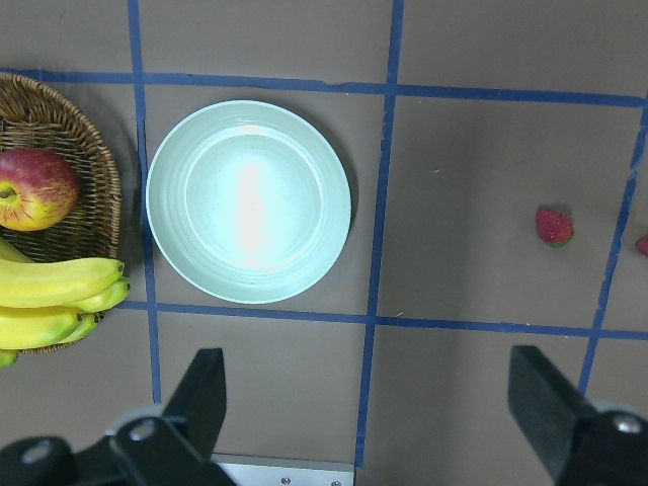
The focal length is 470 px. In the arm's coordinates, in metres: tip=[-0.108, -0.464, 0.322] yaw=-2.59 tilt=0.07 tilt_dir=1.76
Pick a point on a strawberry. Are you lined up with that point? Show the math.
Strawberry: at (554, 227)
Going straight down, the gripper lands at: (358, 193)
Offset right in the picture ~ 0.187 m
Offset up in the picture ~ -0.033 m
Picture right, in the arm's axes = (cos(yaw), sin(yaw)) = (cos(-2.59), sin(-2.59)) = (-0.852, -0.524)
Picture up, in the arm's axes = (-sin(yaw), cos(yaw)) = (0.524, -0.852)
Move = offset right * picture right + offset up * picture up = 0.187 * (-0.852, -0.524) + (-0.033) * (0.524, -0.852) = (-0.177, -0.070) m
New position = tip + move = (-0.108, -0.464) + (-0.177, -0.070) = (-0.285, -0.534) m
Distance to move = sqrt((-0.177)**2 + (-0.070)**2) = 0.190 m
Lined up (within 0.02 m)? 0.190 >= 0.02, so no
